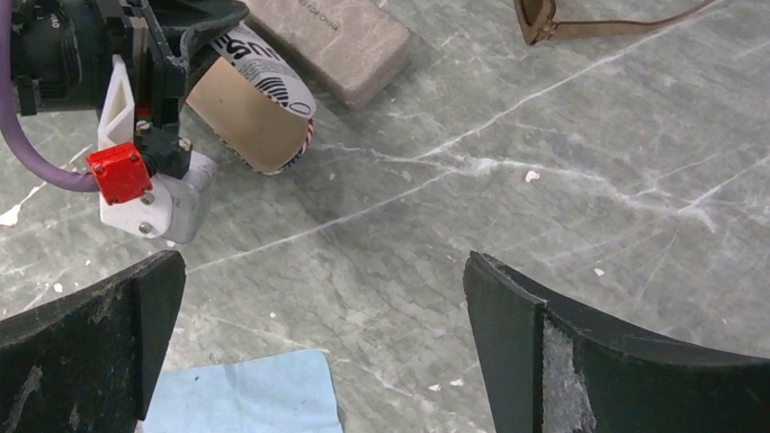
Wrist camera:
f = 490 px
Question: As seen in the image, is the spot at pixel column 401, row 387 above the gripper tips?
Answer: No

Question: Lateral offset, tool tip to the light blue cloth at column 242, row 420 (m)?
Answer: Left by 0.060 meters

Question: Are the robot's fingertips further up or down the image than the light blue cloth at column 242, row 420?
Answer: Up

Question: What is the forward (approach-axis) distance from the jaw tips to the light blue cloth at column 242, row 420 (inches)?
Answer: 0.6 inches

